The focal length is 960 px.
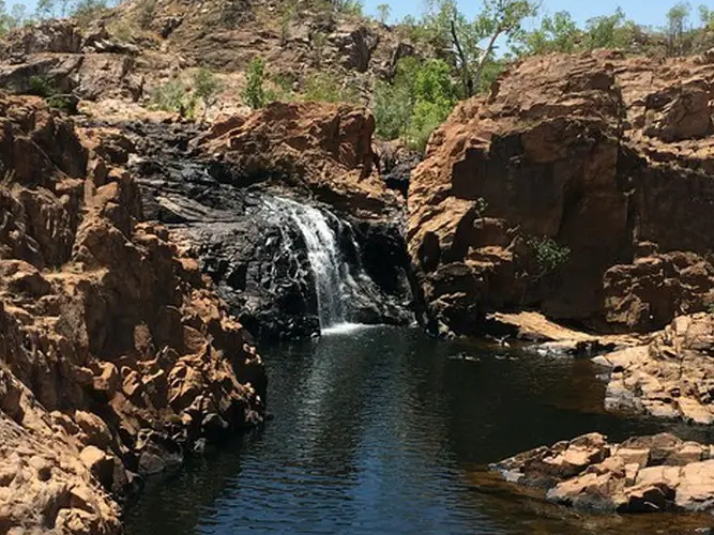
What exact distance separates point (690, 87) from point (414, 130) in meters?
22.8

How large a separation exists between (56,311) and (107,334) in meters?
2.26

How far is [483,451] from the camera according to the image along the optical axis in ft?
104

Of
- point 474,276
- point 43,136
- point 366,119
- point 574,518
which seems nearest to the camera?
point 574,518

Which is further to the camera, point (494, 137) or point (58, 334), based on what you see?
point (494, 137)

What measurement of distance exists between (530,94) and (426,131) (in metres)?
16.6

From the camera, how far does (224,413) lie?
3153 cm

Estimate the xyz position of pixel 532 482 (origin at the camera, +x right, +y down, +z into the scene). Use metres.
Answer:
(5.16, 6.29, 27.93)

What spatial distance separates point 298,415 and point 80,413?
11.0m

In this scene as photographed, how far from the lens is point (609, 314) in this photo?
53.1m

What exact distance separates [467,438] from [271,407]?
771 cm

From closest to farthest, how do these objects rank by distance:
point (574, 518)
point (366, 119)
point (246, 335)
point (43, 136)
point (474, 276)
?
point (574, 518) → point (43, 136) → point (246, 335) → point (474, 276) → point (366, 119)

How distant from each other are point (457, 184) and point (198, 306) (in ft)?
83.6

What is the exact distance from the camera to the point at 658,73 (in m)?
56.8

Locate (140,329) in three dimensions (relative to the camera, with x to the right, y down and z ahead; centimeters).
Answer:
(-653, 187, 2973)

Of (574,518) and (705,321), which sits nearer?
(574,518)

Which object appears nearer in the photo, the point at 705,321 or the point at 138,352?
the point at 138,352

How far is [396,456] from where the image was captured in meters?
30.8

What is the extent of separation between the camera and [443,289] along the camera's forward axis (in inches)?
2136

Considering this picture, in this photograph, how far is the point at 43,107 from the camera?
30647 mm

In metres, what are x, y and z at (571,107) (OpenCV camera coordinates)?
(11.96, -8.93, 53.03)

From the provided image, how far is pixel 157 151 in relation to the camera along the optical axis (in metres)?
61.1

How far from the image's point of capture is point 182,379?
30654mm
